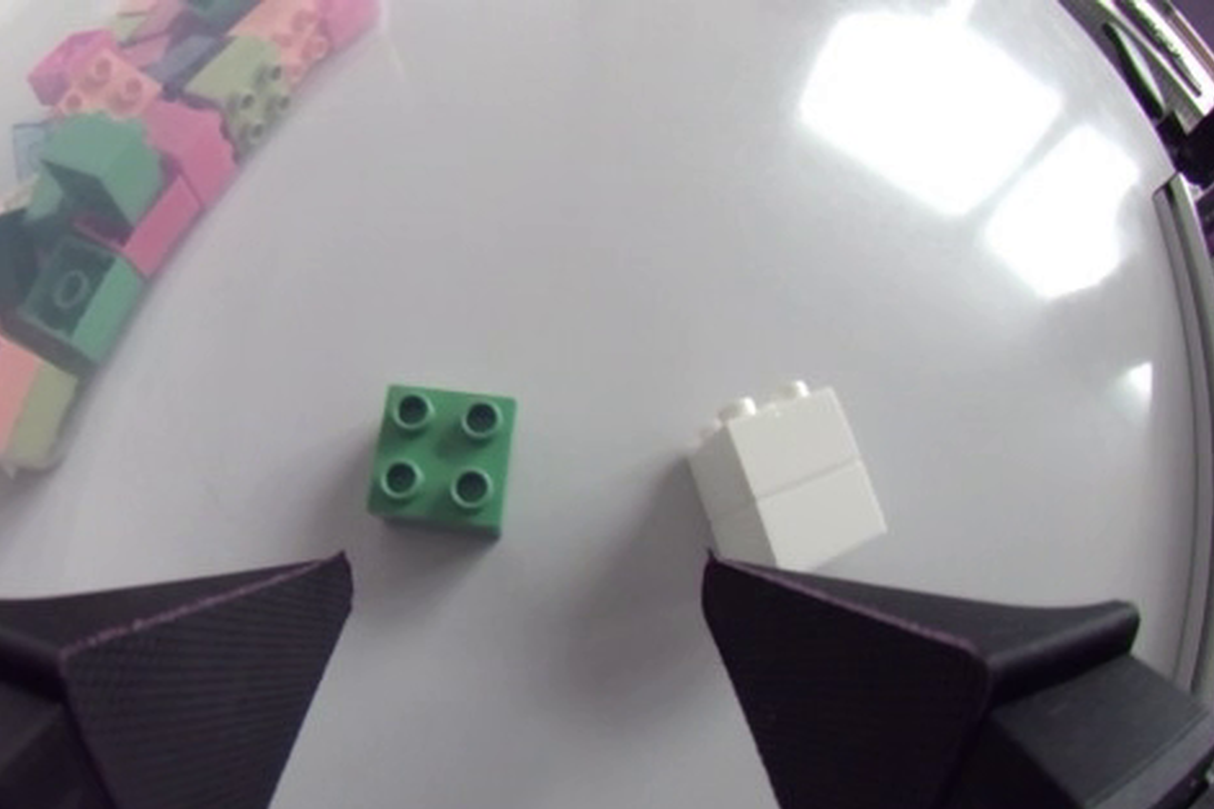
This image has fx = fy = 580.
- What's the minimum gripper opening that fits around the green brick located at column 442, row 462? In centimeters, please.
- around 3.1 centimeters
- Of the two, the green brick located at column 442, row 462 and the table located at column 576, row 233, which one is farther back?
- the table
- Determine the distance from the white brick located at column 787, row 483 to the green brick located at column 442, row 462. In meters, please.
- around 0.078 meters
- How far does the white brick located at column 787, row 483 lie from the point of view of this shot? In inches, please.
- around 4.7 inches
